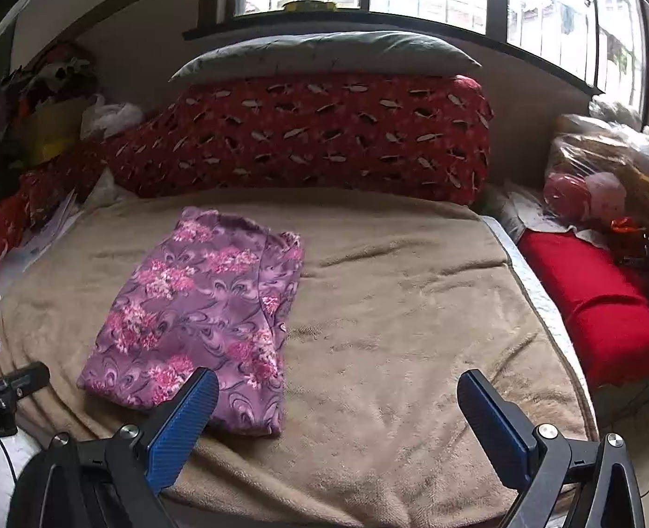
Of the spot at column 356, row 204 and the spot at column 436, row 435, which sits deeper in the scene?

the spot at column 356, row 204

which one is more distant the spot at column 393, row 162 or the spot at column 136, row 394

the spot at column 393, row 162

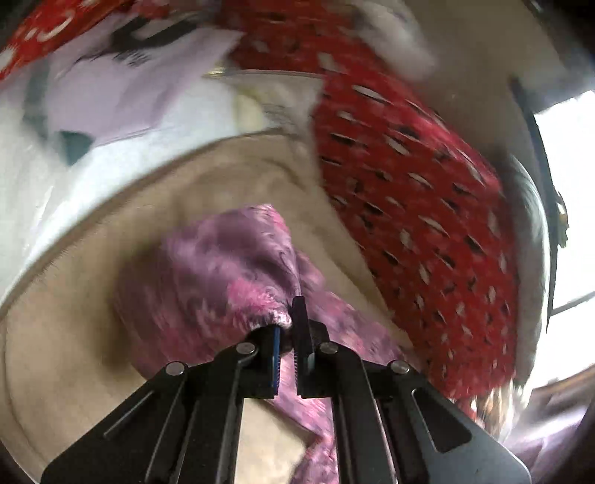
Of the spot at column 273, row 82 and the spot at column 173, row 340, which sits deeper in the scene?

the spot at column 273, row 82

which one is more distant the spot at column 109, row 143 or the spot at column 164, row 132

the spot at column 164, row 132

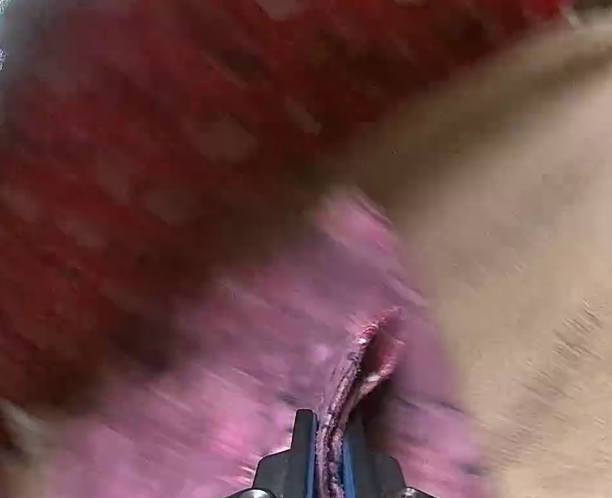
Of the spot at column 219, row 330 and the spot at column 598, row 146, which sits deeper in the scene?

the spot at column 219, row 330

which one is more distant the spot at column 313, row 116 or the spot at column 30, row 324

the spot at column 30, row 324

